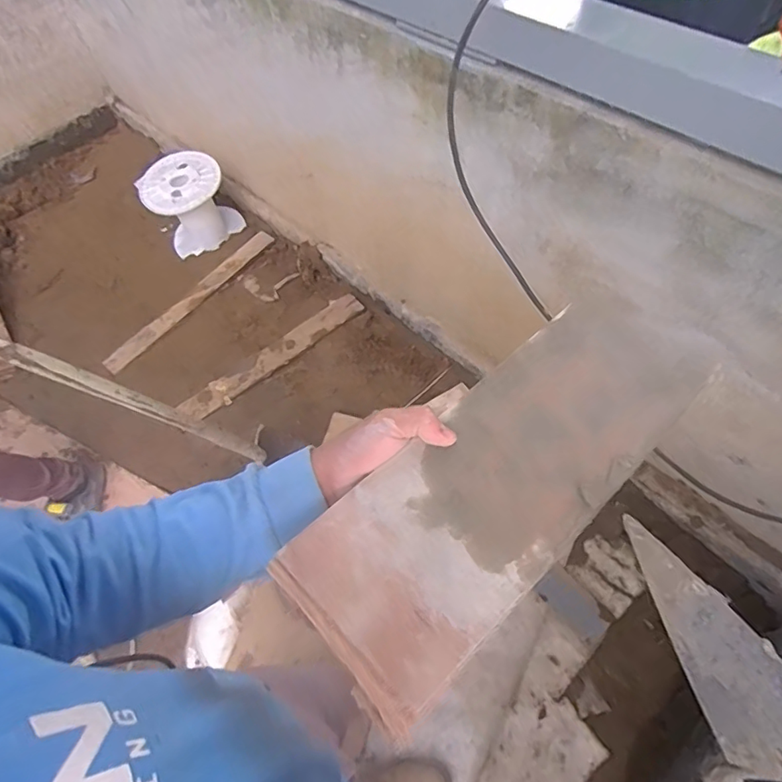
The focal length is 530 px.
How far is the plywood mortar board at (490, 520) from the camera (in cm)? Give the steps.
Edges: (670, 323), (336, 657)
Actual span ≈ 33.6 cm
Apparent span = √((670 - 336)² + (657 - 323)²) = 472 px
Depth = focal length · actual span / apparent span = 530 · 33.6 / 472 = 37.7 cm
